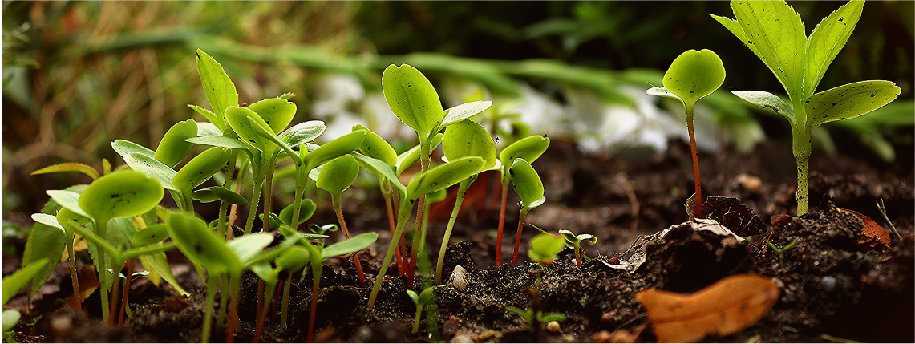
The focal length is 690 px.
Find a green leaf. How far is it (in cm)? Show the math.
Pixel: (849, 101)
Edges: (807, 111), (899, 88)
Size in the image = √((899 − 807)² + (111 − 88)²) = 95 px
Actual size ≈ 2.2 cm
Depth = focal length × actual size ÷ size in the image = 690 × 2.2 ÷ 95 = 16.0 cm
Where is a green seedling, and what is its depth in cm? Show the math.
Pixel: (422, 117)
Edges: (410, 281), (414, 68)
Size in the image = √((414 − 410)² + (281 − 68)²) = 213 px
Actual size ≈ 5.0 cm
Depth = focal length × actual size ÷ size in the image = 690 × 5.0 ÷ 213 = 16.2 cm
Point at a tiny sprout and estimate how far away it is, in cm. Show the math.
Pixel: (689, 91)
Edges: (691, 50), (691, 220)
Size in the image = 220 − 50 = 170 px
Actual size ≈ 3.9 cm
Depth = focal length × actual size ÷ size in the image = 690 × 3.9 ÷ 170 = 15.8 cm
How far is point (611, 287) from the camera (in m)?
0.163
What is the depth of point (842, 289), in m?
0.150
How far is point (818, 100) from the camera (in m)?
0.161
